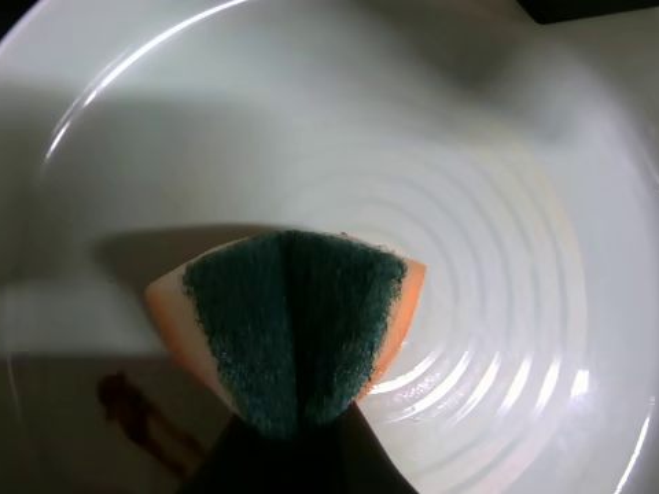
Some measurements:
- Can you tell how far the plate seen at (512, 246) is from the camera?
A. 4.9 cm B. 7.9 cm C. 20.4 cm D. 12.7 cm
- D
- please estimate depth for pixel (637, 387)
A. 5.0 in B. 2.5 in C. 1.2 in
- A
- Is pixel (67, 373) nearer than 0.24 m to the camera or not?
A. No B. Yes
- B
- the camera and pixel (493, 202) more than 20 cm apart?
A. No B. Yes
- A
